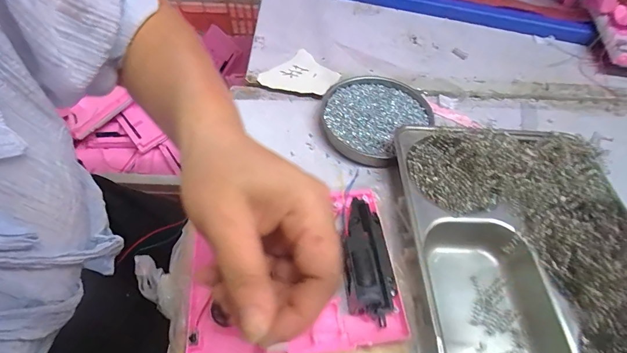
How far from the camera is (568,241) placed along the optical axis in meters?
0.287

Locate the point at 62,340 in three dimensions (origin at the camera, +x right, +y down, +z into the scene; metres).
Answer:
(-0.224, 0.147, 0.294)

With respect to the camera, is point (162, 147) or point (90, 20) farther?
point (162, 147)

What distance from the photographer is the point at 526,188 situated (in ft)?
1.032

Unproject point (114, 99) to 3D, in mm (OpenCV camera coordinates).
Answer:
(-420, -162, 693)

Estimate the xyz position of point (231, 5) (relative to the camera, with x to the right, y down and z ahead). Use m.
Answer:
(-0.293, -0.614, 1.179)

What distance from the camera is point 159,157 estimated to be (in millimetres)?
782

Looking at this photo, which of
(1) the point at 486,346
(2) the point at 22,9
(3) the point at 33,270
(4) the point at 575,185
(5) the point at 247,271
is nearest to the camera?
(5) the point at 247,271

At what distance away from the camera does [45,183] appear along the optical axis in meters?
0.224

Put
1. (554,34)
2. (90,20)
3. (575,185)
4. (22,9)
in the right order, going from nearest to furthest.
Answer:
(22,9)
(90,20)
(575,185)
(554,34)

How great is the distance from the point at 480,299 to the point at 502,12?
0.495 meters

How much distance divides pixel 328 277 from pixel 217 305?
5.33 inches

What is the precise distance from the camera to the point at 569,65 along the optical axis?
502 millimetres

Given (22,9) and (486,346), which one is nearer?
(22,9)

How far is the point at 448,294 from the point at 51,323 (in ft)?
1.033

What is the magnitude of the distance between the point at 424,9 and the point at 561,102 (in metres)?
0.268

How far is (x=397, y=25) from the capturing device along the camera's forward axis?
1.866 ft

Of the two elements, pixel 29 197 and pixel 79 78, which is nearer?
pixel 29 197

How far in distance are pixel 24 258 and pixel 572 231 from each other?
0.412 m

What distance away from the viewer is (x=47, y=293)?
22.4 centimetres

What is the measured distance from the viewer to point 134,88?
0.993ft

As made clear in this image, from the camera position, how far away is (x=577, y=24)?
543mm

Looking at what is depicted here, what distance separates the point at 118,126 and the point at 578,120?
86.0 centimetres
